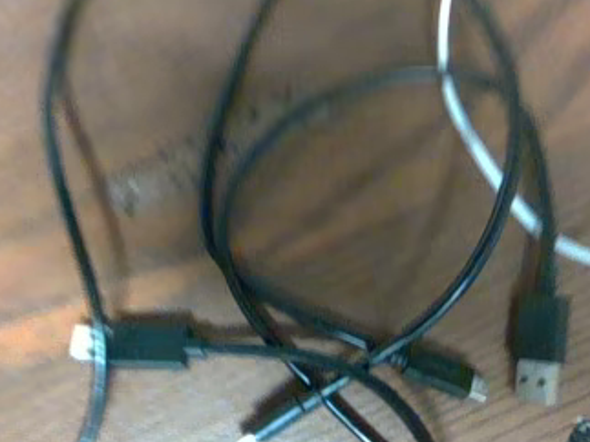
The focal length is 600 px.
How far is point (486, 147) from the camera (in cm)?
19.8
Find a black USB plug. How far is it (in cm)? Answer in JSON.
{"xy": [541, 313], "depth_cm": 18.0}
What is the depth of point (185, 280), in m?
0.205
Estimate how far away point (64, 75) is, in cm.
21.9
